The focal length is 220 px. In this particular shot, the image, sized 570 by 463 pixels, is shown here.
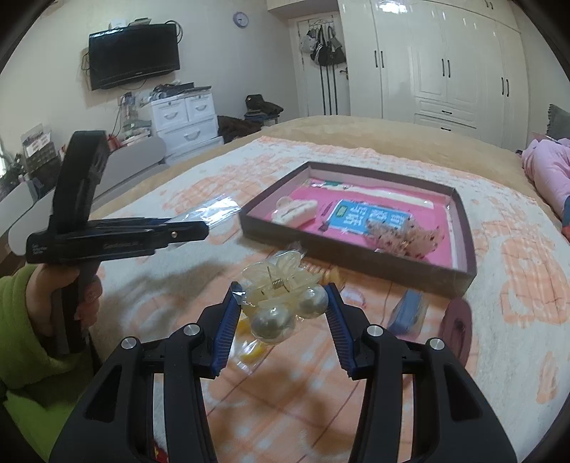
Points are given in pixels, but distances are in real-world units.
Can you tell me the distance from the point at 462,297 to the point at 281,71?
3328mm

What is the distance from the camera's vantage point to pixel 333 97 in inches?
107.08

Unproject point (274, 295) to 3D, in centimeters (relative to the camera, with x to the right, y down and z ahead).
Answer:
(-0.4, 3.0, 10.4)

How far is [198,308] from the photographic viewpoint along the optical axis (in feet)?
0.67

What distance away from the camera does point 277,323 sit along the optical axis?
0.09 m

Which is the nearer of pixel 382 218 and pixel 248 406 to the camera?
pixel 248 406

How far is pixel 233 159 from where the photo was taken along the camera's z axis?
61.1 centimetres

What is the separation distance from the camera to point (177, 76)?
53.72 inches

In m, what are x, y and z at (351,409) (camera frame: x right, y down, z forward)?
(0.048, 0.124, 0.112)

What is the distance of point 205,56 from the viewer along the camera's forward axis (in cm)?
148.8

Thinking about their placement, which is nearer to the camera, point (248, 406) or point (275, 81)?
point (248, 406)

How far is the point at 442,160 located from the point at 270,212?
611 mm

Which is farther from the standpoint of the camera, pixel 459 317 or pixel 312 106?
pixel 312 106

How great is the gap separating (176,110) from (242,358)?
1.61 metres

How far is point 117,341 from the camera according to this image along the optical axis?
6.52 inches

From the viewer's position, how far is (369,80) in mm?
1919

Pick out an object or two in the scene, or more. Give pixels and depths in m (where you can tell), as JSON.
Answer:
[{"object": "blanket", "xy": [517, 285]}, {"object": "spotted clip", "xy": [403, 232], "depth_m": 0.229}]

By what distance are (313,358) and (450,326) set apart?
0.12 metres
